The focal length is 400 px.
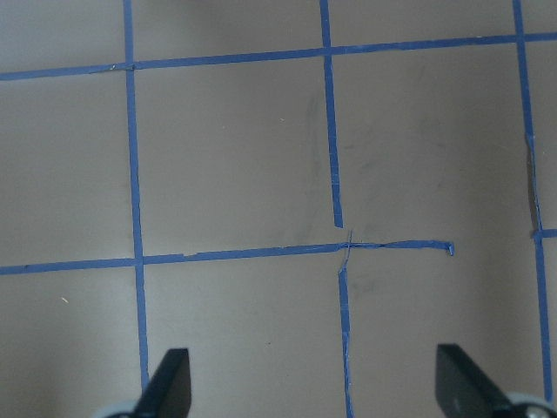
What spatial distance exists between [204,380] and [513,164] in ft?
1.483

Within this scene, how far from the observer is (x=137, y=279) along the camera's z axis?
489 millimetres

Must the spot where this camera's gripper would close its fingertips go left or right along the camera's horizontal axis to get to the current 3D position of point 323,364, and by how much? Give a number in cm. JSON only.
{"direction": "right", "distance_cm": 4.0}

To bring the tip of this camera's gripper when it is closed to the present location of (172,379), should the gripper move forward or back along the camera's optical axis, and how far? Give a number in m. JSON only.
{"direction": "back", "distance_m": 0.036}

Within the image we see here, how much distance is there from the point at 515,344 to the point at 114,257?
49.2 cm

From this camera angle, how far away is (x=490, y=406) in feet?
0.357

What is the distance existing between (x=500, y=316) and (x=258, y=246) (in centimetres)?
30.1

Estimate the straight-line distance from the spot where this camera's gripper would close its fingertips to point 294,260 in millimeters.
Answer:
326

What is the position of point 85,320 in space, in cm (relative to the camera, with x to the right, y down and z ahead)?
(-23.5, 13.4, 48.8)

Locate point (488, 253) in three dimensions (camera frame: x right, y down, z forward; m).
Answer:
(0.250, 0.052, 0.482)

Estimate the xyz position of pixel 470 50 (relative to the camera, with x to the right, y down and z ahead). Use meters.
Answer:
(0.232, -0.195, 0.489)

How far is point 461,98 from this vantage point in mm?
488

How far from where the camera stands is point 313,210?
48.8 cm

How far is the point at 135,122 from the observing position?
1.620 ft

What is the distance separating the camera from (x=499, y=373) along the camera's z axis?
47.8 cm

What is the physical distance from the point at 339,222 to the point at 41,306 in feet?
1.235

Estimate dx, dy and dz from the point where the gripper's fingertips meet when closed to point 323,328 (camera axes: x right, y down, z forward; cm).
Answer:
(4.0, 8.4, 32.3)

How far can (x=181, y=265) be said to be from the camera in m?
0.488

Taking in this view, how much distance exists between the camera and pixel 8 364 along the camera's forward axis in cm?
48.9

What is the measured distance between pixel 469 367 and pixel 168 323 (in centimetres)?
41.9

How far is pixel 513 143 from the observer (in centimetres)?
48.5

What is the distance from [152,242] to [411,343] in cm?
33.3
